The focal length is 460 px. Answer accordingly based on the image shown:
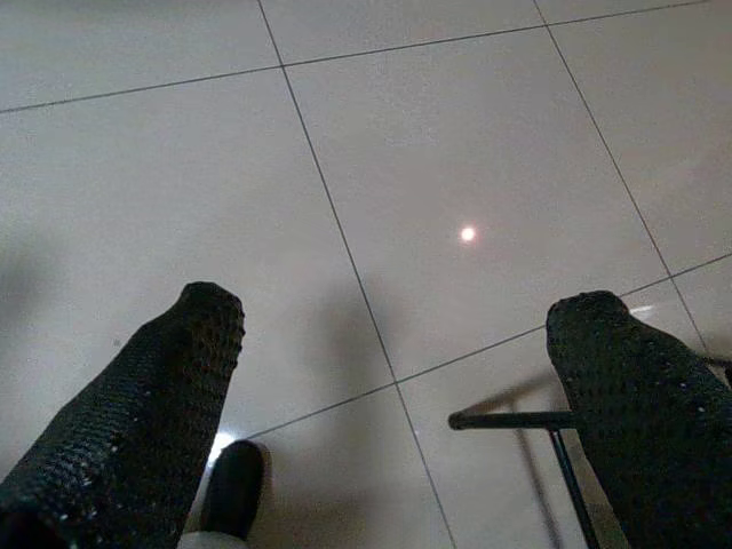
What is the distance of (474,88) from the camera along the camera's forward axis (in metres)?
0.833

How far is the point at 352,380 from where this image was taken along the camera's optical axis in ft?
2.170

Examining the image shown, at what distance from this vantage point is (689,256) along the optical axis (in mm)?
839

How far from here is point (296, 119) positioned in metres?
0.747

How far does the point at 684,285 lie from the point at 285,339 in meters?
0.708

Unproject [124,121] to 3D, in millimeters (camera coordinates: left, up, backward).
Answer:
(364, 223, -698)

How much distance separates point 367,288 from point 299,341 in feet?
0.419

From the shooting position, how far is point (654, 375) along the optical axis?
0.071 meters

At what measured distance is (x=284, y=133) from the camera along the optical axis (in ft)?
2.423

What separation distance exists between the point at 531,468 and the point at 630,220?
476 mm

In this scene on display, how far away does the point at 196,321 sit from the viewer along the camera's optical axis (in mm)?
83

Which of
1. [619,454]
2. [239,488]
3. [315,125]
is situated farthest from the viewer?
[315,125]

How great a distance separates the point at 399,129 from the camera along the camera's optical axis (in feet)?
2.549

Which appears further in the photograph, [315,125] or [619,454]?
[315,125]

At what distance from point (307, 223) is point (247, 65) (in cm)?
28.1

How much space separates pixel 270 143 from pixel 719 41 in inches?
38.23

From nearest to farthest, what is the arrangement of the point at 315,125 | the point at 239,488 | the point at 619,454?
the point at 619,454
the point at 239,488
the point at 315,125

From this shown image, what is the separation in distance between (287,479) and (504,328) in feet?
1.285

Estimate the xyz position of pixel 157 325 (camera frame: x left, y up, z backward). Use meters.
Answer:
(0.037, -0.010, -0.082)

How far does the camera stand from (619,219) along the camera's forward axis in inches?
32.75

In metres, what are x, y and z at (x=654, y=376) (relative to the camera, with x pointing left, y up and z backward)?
(-0.045, -0.017, -0.071)

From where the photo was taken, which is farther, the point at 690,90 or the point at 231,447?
the point at 690,90
